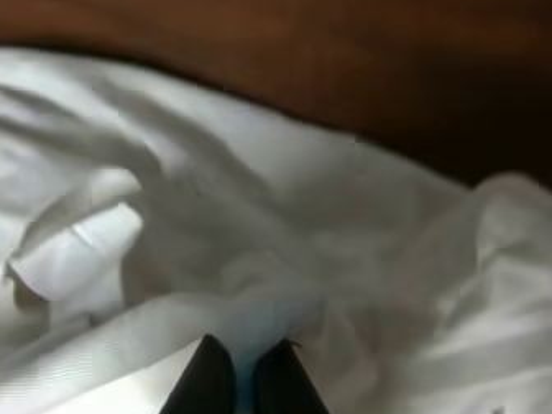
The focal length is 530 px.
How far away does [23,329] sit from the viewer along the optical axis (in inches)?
8.14

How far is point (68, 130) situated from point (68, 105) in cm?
1.0

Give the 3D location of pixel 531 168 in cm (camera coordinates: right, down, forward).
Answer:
(8.5, -1.3, 18.3)

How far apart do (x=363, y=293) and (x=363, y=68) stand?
80 millimetres

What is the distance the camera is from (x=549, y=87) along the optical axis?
7.21 inches

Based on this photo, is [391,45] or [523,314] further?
[391,45]

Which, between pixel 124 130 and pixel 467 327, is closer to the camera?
pixel 467 327

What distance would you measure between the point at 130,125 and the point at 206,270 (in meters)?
0.064

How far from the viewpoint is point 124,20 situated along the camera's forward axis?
0.207m

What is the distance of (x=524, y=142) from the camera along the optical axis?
184 millimetres

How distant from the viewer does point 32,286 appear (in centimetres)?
20.3

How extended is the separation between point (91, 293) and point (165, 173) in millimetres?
52

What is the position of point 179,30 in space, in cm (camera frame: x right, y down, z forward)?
(-3.8, -6.9, 20.3)

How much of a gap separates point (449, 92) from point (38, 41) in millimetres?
163

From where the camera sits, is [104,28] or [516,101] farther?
[104,28]

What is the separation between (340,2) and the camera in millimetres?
194

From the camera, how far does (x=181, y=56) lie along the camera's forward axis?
0.665 ft

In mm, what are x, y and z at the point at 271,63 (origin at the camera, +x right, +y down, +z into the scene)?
(-2, -54, 197)

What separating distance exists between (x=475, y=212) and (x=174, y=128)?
0.365ft

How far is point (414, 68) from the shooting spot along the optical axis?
19.0 centimetres

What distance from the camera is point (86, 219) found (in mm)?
199
